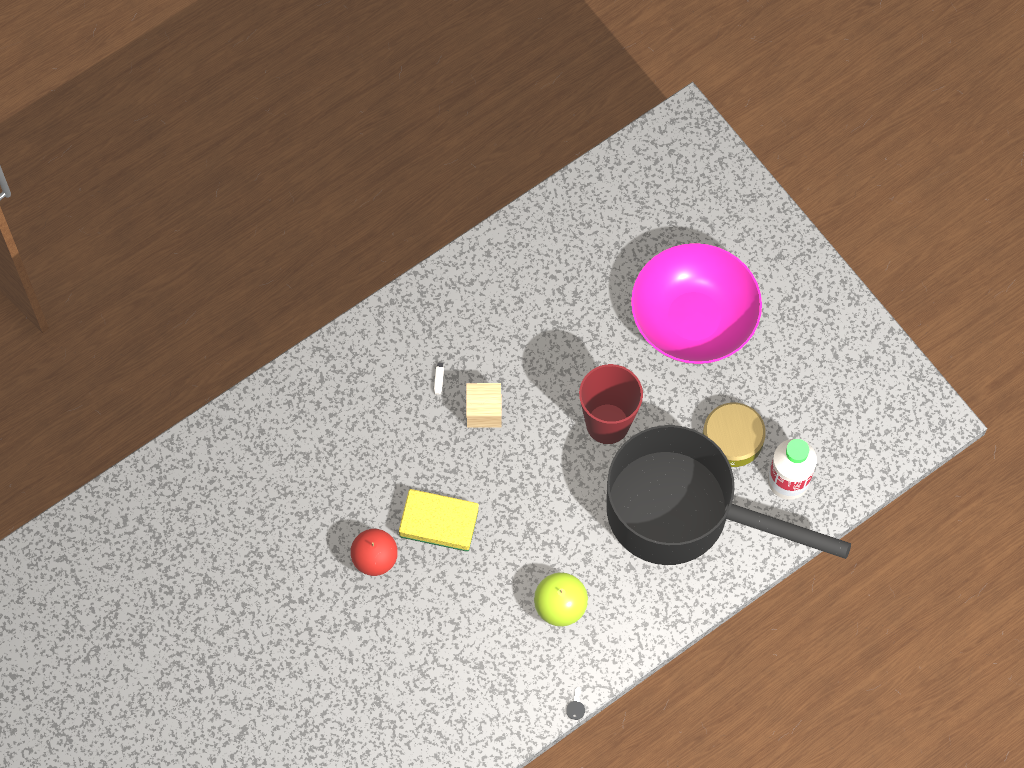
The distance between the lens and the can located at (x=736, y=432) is three hundred sixty-eight centimetres.
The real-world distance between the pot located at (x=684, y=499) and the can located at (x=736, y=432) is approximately twelve centimetres.
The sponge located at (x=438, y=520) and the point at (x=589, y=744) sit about eighty-six centimetres from each other.
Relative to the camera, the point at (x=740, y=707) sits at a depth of four hundred thirty-nine centimetres.
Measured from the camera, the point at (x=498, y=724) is three hundred fifty-six centimetres away.
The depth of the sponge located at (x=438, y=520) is three hundred sixty-four centimetres.
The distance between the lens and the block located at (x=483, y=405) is three hundred sixty-eight centimetres.
